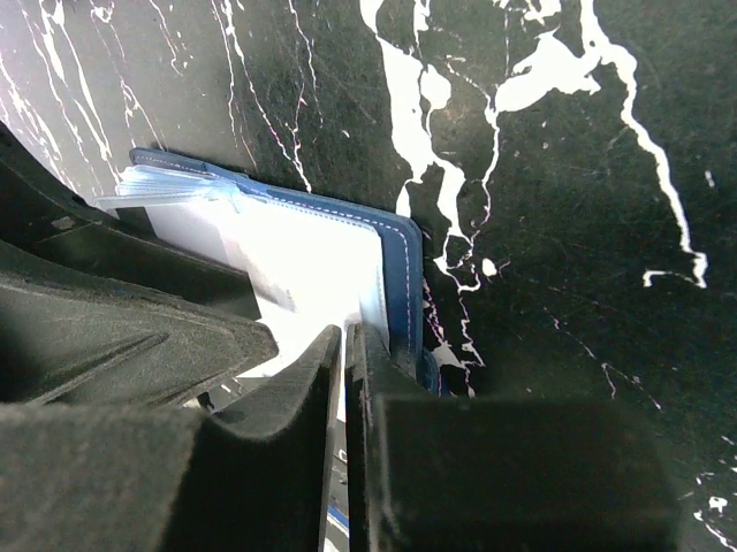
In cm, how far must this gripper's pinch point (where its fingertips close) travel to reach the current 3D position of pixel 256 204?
5.3

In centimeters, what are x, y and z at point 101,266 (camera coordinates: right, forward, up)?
(-9.9, 16.6, 0.5)

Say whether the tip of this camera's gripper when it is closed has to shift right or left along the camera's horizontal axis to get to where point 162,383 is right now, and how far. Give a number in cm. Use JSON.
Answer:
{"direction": "left", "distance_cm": 5.9}

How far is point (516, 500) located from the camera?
0.03 meters

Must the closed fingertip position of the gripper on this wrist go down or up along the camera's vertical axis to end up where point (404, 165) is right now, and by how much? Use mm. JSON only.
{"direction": "up", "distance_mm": 45}

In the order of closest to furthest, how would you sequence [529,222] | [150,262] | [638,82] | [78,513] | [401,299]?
[78,513] < [638,82] < [529,222] < [401,299] < [150,262]

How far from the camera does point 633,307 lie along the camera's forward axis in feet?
0.30

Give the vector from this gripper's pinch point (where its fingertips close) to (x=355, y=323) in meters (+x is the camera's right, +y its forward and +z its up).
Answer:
(0.003, 0.006, 0.002)

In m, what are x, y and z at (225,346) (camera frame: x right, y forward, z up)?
(-0.047, 0.148, -0.022)

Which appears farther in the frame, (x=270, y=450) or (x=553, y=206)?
(x=553, y=206)

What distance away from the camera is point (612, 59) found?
7.3 centimetres

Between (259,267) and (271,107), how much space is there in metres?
0.06

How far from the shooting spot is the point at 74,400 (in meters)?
0.14

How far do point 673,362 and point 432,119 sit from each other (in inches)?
2.84

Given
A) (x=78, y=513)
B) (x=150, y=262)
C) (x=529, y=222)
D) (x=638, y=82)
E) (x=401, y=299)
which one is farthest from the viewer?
(x=150, y=262)

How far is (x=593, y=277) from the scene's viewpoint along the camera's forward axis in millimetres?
94

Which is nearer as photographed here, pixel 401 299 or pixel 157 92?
pixel 401 299

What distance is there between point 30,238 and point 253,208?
0.08 metres

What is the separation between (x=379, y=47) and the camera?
3.97 inches

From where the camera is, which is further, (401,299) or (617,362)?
(401,299)

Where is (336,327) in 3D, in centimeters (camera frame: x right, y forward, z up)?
(-1.1, 15.1, -1.6)

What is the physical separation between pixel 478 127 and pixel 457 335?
0.196ft

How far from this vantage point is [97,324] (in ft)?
0.44

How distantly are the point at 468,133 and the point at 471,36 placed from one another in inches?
0.74

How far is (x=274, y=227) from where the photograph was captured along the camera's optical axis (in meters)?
0.16

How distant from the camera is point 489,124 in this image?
93 millimetres

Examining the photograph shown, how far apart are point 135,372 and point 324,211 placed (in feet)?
0.26
